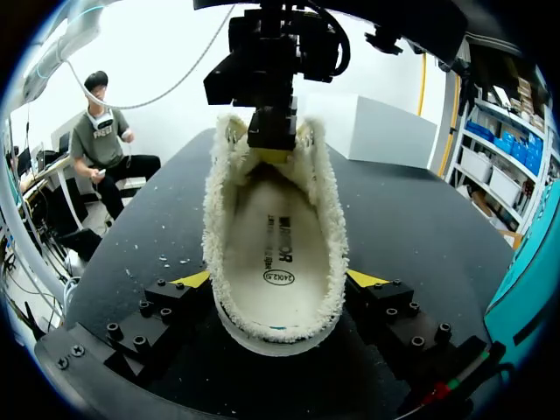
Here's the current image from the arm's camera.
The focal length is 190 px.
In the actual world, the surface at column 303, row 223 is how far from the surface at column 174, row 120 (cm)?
158.5 centimeters
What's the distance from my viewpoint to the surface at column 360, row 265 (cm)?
13.9 centimeters
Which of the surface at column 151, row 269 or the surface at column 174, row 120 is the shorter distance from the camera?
the surface at column 151, row 269
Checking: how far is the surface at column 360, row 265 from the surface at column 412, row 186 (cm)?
25.6 centimeters
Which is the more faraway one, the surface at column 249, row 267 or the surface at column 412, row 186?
the surface at column 412, row 186
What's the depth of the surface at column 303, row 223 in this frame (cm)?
14.1 centimeters
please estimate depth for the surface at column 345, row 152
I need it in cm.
38.0 centimeters
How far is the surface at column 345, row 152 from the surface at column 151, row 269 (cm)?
39.8 centimeters
